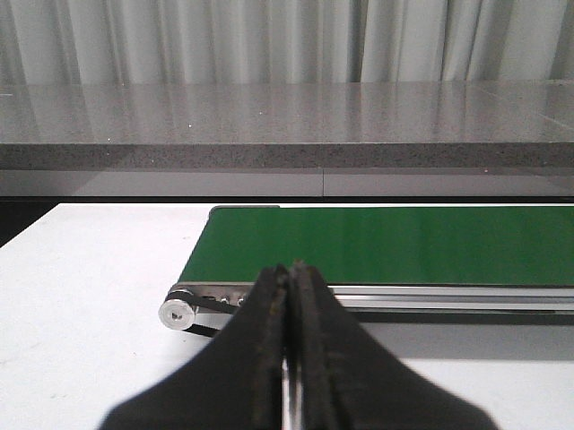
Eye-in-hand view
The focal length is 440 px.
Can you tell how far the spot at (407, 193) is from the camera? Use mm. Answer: 673 mm
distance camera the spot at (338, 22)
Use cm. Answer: 116.8 cm
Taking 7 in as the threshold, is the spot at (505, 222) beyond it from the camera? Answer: yes
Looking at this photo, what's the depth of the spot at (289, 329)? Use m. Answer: 0.107 m
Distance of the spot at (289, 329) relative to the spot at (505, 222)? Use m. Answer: 0.401 m
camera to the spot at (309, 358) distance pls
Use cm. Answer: 7.8 cm
